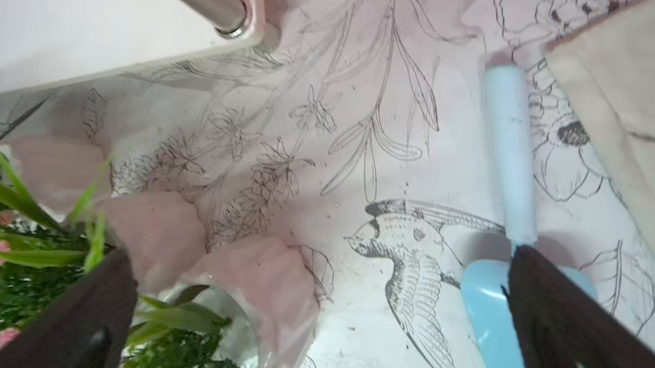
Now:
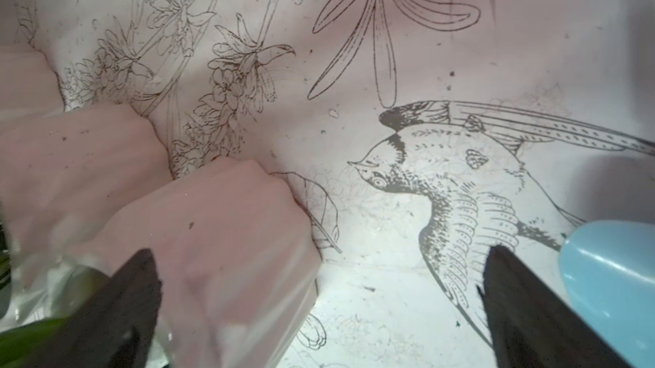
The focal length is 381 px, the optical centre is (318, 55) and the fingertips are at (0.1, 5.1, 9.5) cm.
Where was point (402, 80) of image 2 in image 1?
[380, 186]
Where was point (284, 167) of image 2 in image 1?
[299, 241]
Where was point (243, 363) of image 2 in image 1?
[287, 353]
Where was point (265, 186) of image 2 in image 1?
[288, 252]
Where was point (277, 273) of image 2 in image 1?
[302, 304]
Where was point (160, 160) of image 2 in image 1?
[201, 236]
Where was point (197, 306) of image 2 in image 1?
[268, 309]
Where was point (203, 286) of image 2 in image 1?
[270, 297]
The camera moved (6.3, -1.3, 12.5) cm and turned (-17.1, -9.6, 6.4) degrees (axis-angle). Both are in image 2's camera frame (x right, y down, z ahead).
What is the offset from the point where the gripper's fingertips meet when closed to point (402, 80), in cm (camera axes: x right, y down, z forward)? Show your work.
Match in image 1: (380, 186)
Lens distortion: small
With the camera's turn undone = (380, 186) rotated by (17.1, 9.6, -6.4) degrees = (451, 59)
Parallax in x = 451 - 402 = 49 px
Pixels from centre = 451 - 318 = 133 px
Depth = (focal length * move right - pixels from centre * move ahead) / parallax = (381 * 6.3 - 133 * 12.5) / 49 = (2400.3 - 1662.5) / 49 = 737.8 / 49 = 15.1 cm
Right of the camera = (x - centre x) * depth / focal length = (402 - 318) * 15.1 / 381 = 3.3 cm
Down from the camera = (y - centre y) * depth / focal length = (80 - 55) * 15.1 / 381 = 1.0 cm
From the fingertips = (right, down, depth) - fingertips = (3.3, 1.0, 15.1) - (0.1, 5.1, 9.5) = (3.2, -4.1, 5.6) cm
Is that point where the fingertips would close? no
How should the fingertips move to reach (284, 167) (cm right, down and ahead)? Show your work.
Match in image 1: (299, 241)
Lens distortion: small
With the camera's turn undone = (299, 241) rotated by (17.1, 9.6, -6.4) degrees = (375, 113)
Parallax in x = 375 - 284 = 91 px
Pixels from centre = 375 - 318 = 57 px
Depth = (focal length * move right - pixels from centre * move ahead) / parallax = (381 * 6.3 - 57 * 12.5) / 91 = (2400.3 - 712.5) / 91 = 1687.8 / 91 = 18.5 cm
Right of the camera ~ -1.7 cm
Down from the camera ~ 5.1 cm
From the fingertips = (right, down, depth) - fingertips = (-1.7, 5.1, 18.5) - (0.1, 5.1, 9.5) = (-1.8, 0.0, 9.0) cm
Is that point where the fingertips would close? no
